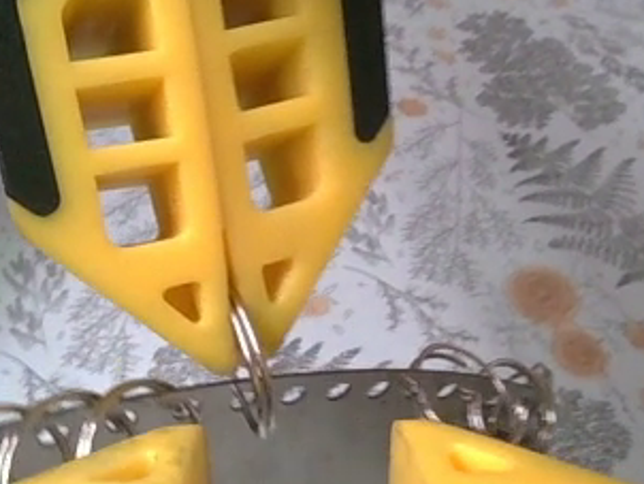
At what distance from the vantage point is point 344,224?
116 millimetres

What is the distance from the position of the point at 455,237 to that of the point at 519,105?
0.140m

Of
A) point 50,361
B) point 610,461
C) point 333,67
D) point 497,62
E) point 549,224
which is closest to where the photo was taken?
point 333,67

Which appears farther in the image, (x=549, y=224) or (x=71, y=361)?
(x=549, y=224)

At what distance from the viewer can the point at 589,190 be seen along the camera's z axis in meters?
0.548

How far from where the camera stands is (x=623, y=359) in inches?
18.36

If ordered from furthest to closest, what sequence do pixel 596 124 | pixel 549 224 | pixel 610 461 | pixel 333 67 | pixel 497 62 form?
1. pixel 497 62
2. pixel 596 124
3. pixel 549 224
4. pixel 610 461
5. pixel 333 67

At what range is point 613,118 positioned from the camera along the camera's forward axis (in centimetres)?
59.5

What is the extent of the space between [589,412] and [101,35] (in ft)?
1.295

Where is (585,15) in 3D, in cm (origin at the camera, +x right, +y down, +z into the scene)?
(21.7, -18.6, 67.7)

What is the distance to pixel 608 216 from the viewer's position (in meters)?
0.533

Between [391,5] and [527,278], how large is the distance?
0.954 feet

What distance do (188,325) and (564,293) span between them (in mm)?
415

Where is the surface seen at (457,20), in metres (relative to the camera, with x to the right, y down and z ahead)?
(0.111, -0.181, 0.669)

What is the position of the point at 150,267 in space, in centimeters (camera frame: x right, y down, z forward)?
(-2.2, 0.3, 10.6)

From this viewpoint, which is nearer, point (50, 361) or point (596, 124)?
point (50, 361)

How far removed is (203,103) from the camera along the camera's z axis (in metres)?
0.101

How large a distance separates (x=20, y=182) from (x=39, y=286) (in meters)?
0.413

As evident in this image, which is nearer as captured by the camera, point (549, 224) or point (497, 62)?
point (549, 224)

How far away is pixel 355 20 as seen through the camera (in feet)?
0.350

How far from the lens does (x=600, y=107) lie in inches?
23.68

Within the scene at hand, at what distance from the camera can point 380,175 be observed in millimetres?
553

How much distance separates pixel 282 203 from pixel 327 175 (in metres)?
0.010
